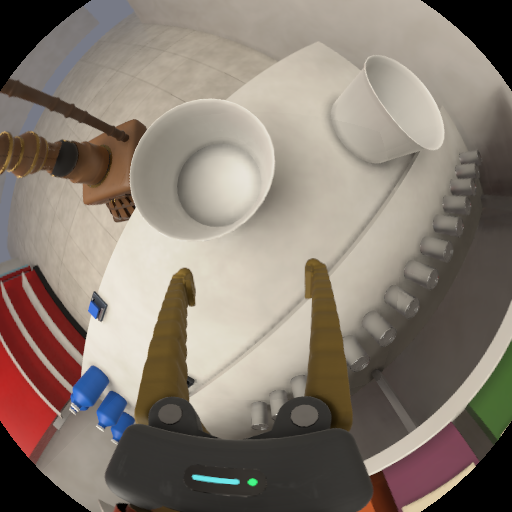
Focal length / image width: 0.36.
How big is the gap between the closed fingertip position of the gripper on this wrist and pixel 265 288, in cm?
39.7

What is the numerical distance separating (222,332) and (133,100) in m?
2.114

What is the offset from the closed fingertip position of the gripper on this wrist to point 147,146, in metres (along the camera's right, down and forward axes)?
(-0.227, -0.266, 0.068)

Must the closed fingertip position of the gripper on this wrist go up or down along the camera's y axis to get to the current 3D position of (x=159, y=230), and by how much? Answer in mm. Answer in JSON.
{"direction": "up", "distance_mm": 78}

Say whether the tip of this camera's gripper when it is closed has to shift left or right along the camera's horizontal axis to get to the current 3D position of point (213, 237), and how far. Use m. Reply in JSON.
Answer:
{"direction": "left", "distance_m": 0.068}

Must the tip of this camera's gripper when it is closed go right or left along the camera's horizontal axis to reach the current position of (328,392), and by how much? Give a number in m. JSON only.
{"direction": "right", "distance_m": 0.036}

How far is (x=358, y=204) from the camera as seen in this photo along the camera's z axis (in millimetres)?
559

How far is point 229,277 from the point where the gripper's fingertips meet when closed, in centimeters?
38.6

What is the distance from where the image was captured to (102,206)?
125.4 centimetres

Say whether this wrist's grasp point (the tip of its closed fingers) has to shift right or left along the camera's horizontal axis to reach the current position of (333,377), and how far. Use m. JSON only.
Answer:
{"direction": "right", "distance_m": 0.041}

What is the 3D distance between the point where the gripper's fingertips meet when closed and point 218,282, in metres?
0.401

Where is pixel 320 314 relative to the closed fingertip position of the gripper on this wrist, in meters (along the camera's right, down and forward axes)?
(0.051, 0.009, -0.122)

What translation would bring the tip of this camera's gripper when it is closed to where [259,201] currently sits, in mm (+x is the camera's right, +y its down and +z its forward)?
(15, -127, 91)

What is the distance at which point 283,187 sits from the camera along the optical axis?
1.788 ft

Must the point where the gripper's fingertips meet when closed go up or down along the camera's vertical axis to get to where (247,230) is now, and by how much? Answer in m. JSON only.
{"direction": "up", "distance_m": 0.109}

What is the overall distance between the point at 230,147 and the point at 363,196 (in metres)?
0.484

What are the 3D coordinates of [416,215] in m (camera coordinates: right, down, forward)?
(0.613, -0.155, 0.499)

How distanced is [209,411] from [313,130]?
133.9 cm

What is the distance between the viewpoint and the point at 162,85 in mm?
1012

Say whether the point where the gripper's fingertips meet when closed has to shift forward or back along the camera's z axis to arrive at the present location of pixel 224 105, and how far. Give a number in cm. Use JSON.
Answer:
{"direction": "forward", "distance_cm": 4.6}
